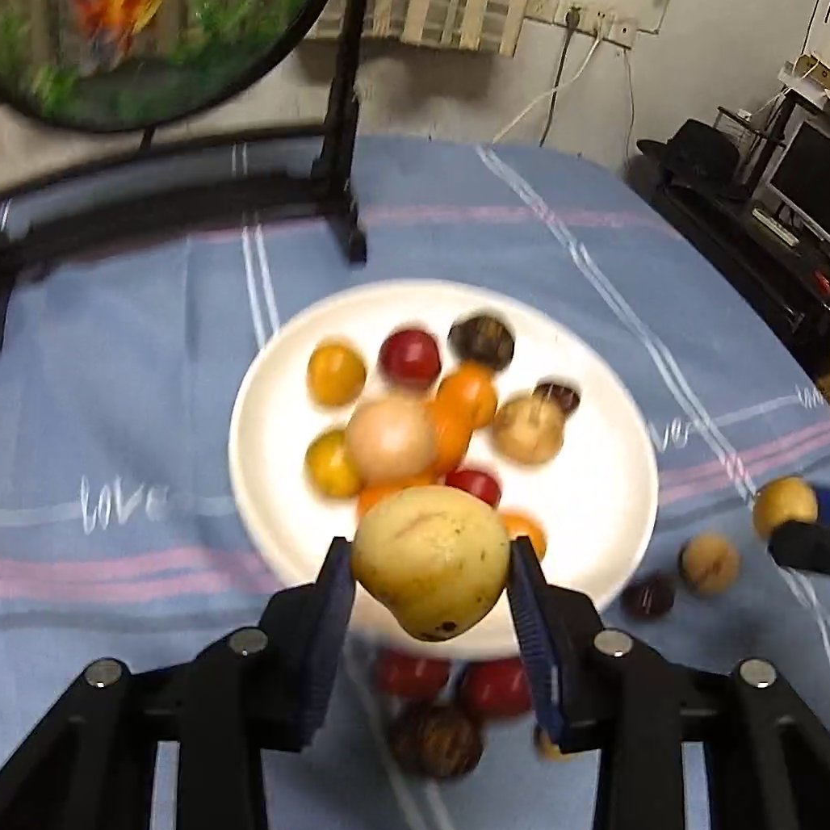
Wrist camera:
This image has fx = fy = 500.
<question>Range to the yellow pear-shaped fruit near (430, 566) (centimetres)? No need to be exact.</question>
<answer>Looks like 10 centimetres.</answer>
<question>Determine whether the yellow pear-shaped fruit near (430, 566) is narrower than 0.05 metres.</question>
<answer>Yes.</answer>
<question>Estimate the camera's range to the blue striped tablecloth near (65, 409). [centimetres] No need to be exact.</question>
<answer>27 centimetres or so.</answer>
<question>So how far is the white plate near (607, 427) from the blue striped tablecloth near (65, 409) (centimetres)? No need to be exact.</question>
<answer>Close to 37 centimetres.</answer>
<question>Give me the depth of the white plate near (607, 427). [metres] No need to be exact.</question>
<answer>Estimated at 0.32 metres.</answer>
